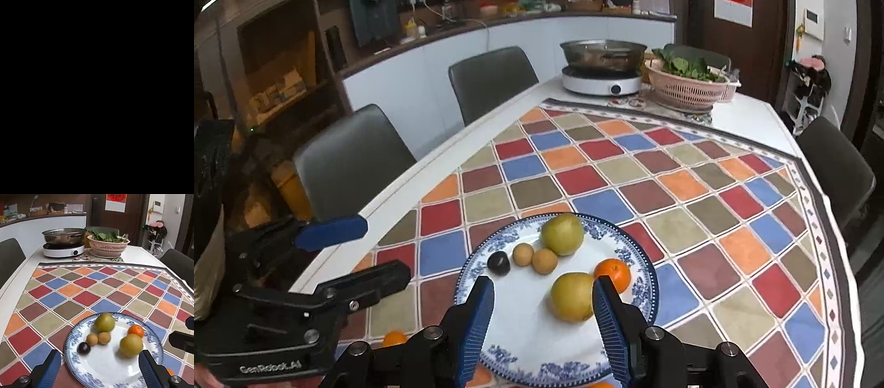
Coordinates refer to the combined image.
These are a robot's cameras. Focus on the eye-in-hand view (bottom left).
**Question:** what depth is the orange at (x=136, y=331) at
(in cm) Answer in JSON.
**Answer:** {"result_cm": 29.8}

**Question:** Checking: how far is the checkered cloth at (x=101, y=289) from the pan at (x=64, y=238), in cm? Answer in JSON.
**Answer:** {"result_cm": 39.5}

**Question:** What is the depth value of the pan at (x=64, y=238), in cm? Answer in JSON.
**Answer:** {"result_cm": 70.3}

**Question:** Give me the range from the camera to the blue-and-white plate at (x=101, y=379). (in cm) Answer in JSON.
**Answer:** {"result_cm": 21.8}

**Question:** How far does the orange at (x=136, y=331) sit from the blue-and-white plate at (x=101, y=379), in cm? Answer in JSON.
**Answer:** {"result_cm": 13.5}

**Question:** Which of the checkered cloth at (x=101, y=289) and the spot at (x=42, y=222) is at the greater distance from the camera? Answer in JSON.
**Answer:** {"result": "spot at (x=42, y=222)"}

